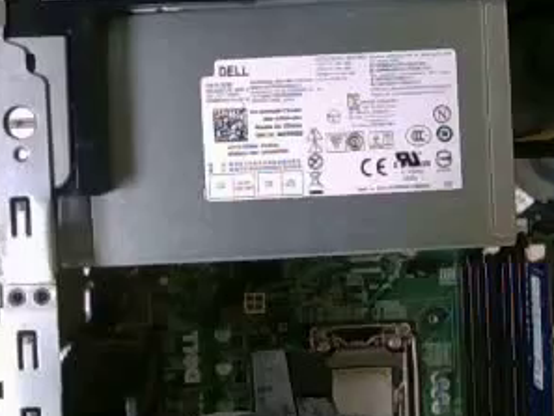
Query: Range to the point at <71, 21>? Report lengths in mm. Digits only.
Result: 206
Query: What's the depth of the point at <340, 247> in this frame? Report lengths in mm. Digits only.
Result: 228
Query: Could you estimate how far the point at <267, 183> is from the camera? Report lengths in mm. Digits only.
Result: 224
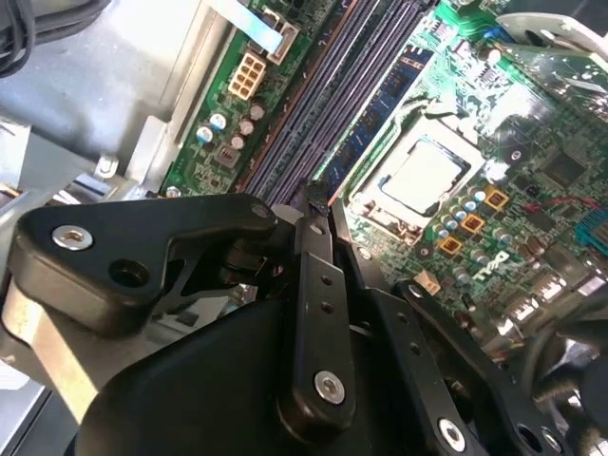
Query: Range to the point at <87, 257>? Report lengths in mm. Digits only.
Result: 67
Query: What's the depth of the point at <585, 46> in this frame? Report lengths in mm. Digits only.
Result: 117
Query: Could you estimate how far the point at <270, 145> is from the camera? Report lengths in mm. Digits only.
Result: 184
